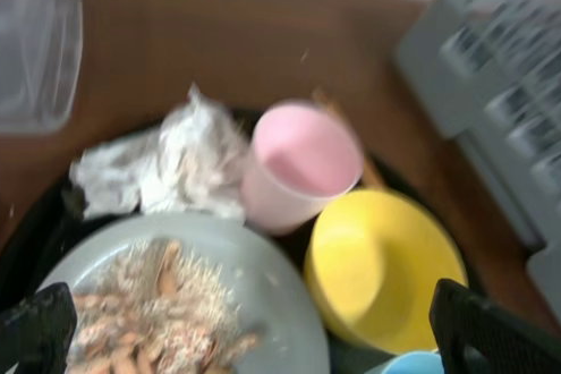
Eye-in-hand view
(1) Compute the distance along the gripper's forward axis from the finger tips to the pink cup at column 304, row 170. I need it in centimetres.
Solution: 20.2
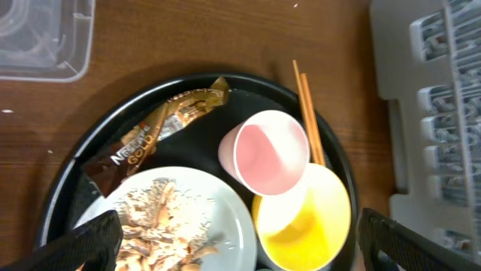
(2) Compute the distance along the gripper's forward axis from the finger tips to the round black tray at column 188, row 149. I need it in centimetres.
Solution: 17.1
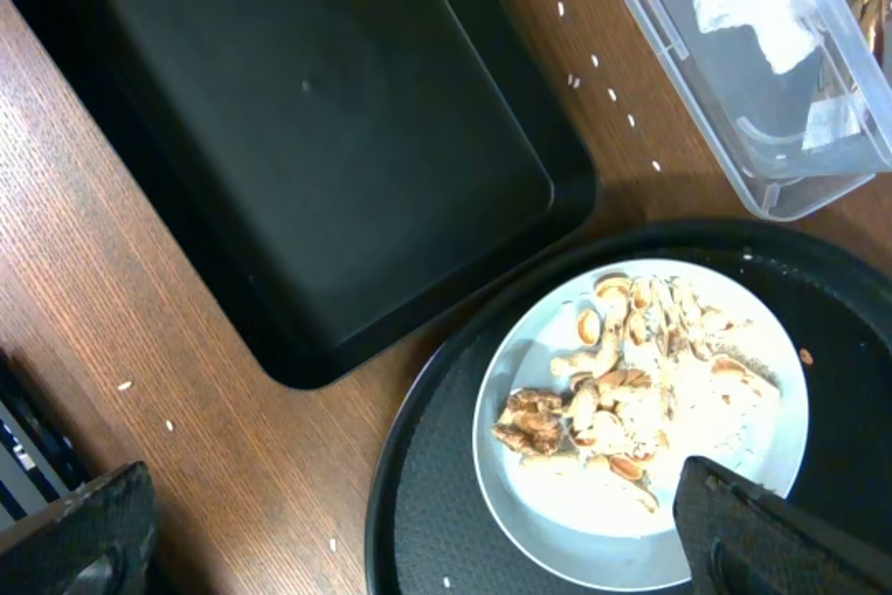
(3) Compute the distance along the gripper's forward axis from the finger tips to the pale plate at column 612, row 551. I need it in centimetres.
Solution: 14.5
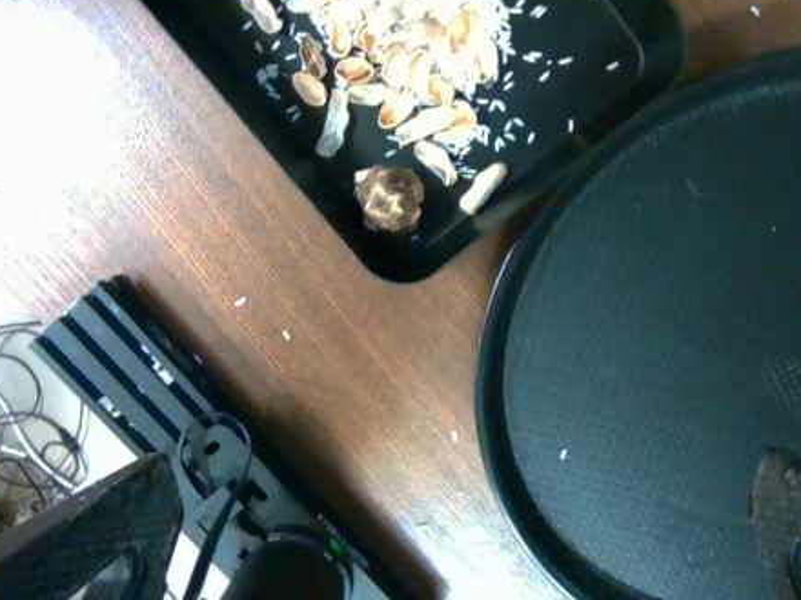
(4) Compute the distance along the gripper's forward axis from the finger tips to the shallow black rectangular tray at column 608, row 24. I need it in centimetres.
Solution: 25.7
